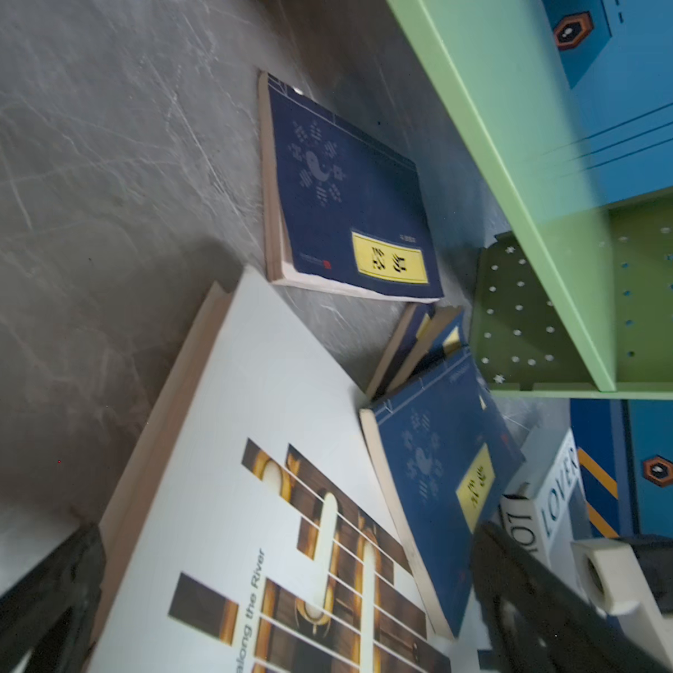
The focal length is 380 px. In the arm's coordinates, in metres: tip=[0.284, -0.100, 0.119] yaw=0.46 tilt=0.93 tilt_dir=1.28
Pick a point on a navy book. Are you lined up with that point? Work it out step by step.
Navy book: pixel (343, 202)
Going straight down, the gripper lands at: (134, 483)
Gap right in the image ≈ 0.142 m
Gap up in the image ≈ 0.167 m
Image right, in the arm's axes = (cos(yaw), sin(yaw)) = (cos(0.46), sin(0.46)) = (0.896, 0.444)
Image up, in the arm's axes = (-sin(yaw), cos(yaw)) = (-0.444, 0.896)
Move = gap right * image right + gap up * image up = 0.142 * (0.896, 0.444) + 0.167 * (-0.444, 0.896) = (0.053, 0.213) m
New position = tip + move = (0.284, -0.100) + (0.053, 0.213) = (0.337, 0.113) m
Length of the move = sqrt(0.053^2 + 0.213^2) = 0.219 m
Lined up (within 0.02 m)? 0.219 >= 0.02, so no
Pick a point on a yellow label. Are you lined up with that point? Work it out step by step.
Yellow label: pixel (384, 260)
Going straight down, the gripper lands at: (134, 483)
Gap right in the image ≈ 0.190 m
Gap up in the image ≈ 0.136 m
Image right, in the arm's axes = (cos(yaw), sin(yaw)) = (cos(0.46), sin(0.46)) = (0.896, 0.444)
Image up, in the arm's axes = (-sin(yaw), cos(yaw)) = (-0.444, 0.896)
Move = gap right * image right + gap up * image up = 0.190 * (0.896, 0.444) + 0.136 * (-0.444, 0.896) = (0.110, 0.206) m
New position = tip + move = (0.284, -0.100) + (0.110, 0.206) = (0.394, 0.106) m
Length of the move = sqrt(0.110^2 + 0.206^2) = 0.234 m
Lined up (within 0.02 m)? 0.234 >= 0.02, so no
